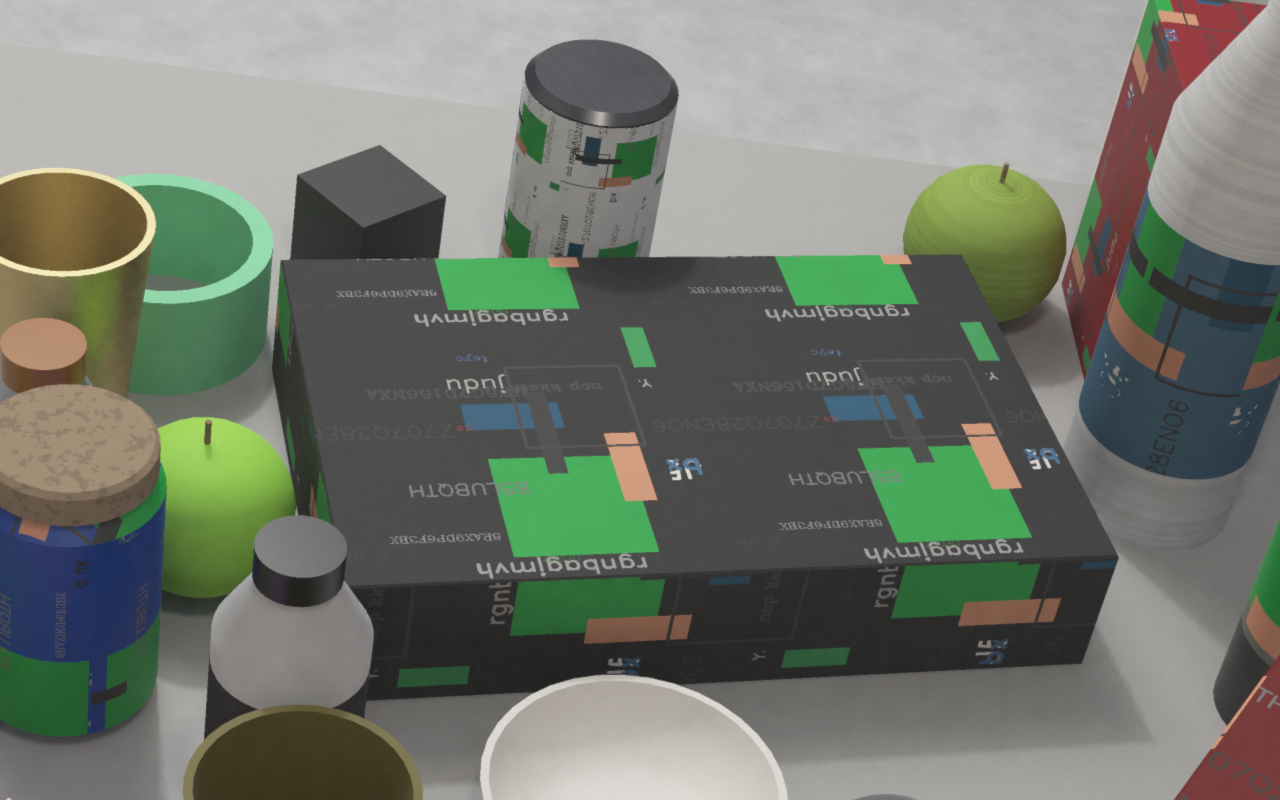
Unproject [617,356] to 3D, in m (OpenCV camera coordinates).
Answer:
(-0.009, -0.018, 1.067)

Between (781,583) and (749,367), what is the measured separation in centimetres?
12.2

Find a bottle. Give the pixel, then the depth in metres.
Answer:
(290,628), 0.854 metres

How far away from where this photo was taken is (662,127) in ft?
3.632

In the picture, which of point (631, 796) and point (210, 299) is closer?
point (631, 796)

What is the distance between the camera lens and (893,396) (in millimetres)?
1074

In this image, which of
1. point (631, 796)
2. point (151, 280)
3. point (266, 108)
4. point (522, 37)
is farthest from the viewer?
point (522, 37)

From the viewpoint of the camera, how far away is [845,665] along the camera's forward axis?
1.022 metres

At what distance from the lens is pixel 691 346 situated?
1.080m

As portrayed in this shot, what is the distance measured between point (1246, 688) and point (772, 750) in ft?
0.620

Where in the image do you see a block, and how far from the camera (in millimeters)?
(366, 210), 1143 millimeters

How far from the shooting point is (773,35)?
2.639 meters

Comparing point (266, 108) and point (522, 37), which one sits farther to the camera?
point (522, 37)

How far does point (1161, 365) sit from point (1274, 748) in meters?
0.449

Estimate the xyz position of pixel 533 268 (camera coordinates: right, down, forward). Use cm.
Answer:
(-4.5, -5.5, 110.6)

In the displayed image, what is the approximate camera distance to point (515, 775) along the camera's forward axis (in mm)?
941

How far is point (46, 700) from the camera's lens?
922 mm

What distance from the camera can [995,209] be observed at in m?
1.183

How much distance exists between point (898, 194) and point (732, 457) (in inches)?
12.40
